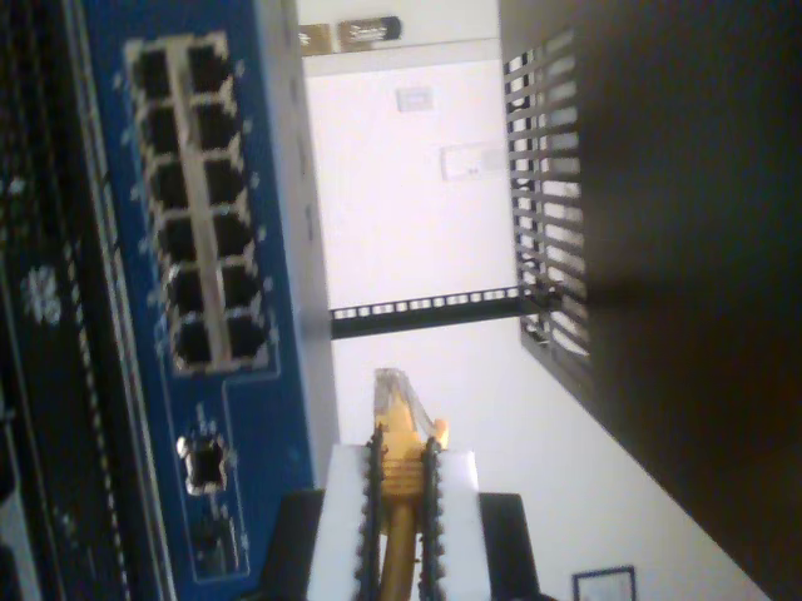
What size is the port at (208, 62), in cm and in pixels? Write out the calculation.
Physical size: about 1.2 cm
Endpoints: (206, 45), (213, 92)
Apparent size = sqrt((213 - 206)^2 + (92 - 45)^2) = 48 px
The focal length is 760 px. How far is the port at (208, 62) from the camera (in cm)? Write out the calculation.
Distance from the camera = focal length * physical size / apparent size = 760 * 1.2 / 48 = 19.0 cm
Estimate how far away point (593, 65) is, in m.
0.403
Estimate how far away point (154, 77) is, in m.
0.199
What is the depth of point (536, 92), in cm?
52.8
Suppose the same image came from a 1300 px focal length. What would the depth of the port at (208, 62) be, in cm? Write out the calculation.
Distance from the camera = focal length * physical size / apparent size = 1300 * 1.2 / 48 = 32.5 cm
